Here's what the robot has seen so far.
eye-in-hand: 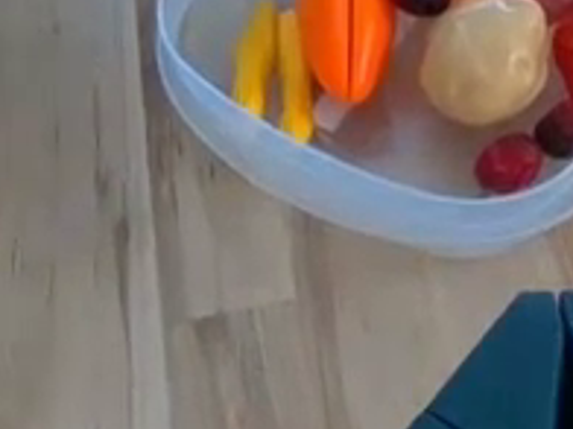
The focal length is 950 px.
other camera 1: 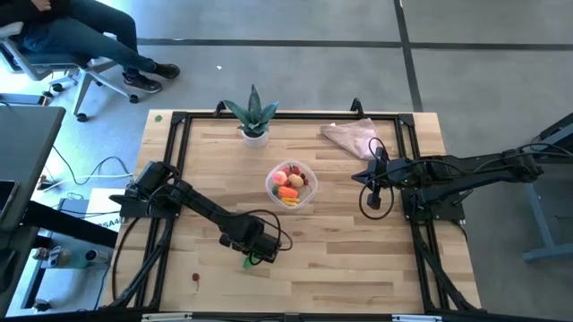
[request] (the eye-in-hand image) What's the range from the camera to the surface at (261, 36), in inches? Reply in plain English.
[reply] The surface at (261, 36) appears at a camera distance of 14.4 inches.
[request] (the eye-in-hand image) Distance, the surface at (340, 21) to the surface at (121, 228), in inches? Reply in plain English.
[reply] Taking depth into account, the surface at (340, 21) and the surface at (121, 228) are 4.2 inches apart.
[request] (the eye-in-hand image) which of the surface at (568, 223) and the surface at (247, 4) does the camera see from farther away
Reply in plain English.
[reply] Seen from the camera, of the surface at (568, 223) and the surface at (247, 4) the further one is the surface at (247, 4).
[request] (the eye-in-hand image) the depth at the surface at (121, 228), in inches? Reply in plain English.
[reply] The surface at (121, 228) has a depth from the camera of 13.6 inches.
